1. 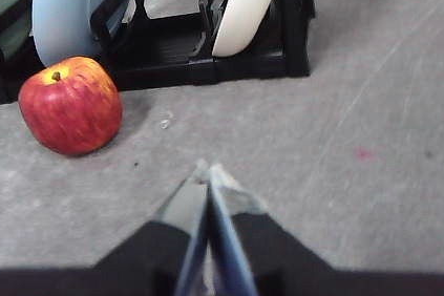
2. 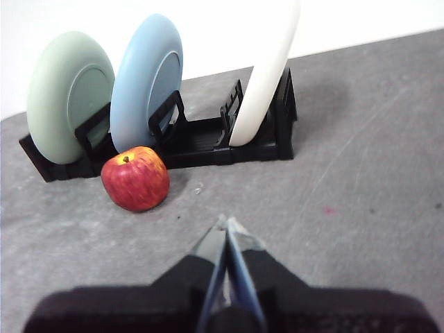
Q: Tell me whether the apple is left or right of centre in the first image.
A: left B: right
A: A
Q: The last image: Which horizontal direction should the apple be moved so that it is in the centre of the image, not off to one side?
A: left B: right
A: B
